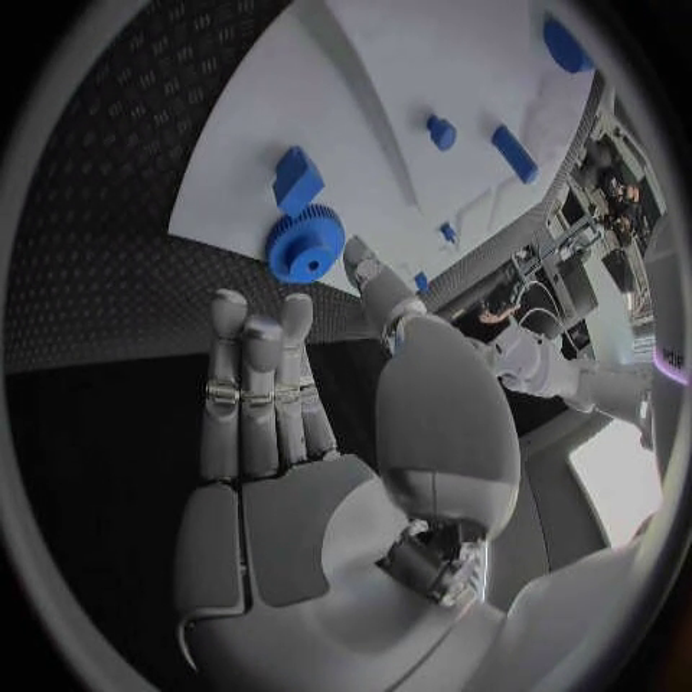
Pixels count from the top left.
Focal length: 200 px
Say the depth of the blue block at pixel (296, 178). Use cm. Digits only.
7.3
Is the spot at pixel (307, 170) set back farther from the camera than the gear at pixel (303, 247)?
no
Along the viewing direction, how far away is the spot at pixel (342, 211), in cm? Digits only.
13.3
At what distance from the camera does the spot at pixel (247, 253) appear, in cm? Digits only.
12.9
